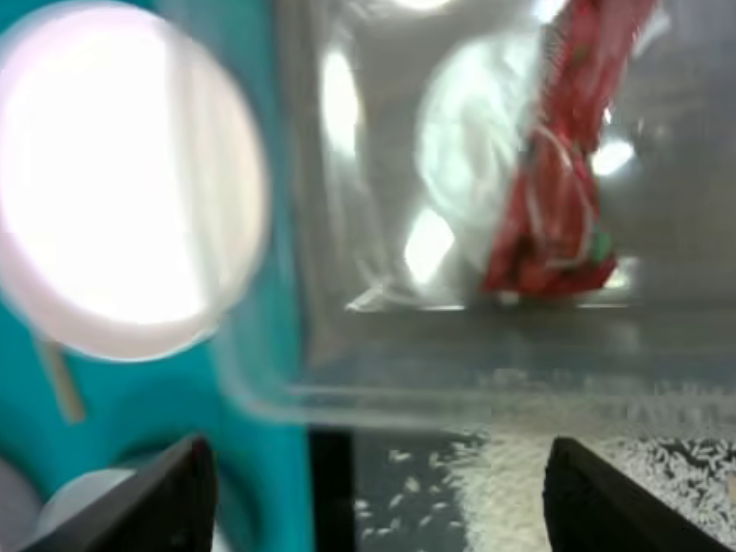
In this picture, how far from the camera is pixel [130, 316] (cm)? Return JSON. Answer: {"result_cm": 31.1}
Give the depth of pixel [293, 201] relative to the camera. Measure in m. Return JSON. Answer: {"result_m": 0.272}
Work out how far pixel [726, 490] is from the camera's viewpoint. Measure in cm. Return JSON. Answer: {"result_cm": 24.6}
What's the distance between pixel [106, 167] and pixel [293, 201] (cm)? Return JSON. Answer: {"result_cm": 11.2}
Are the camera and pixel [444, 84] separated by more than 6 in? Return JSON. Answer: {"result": true}
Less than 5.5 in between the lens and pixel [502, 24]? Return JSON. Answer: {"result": false}
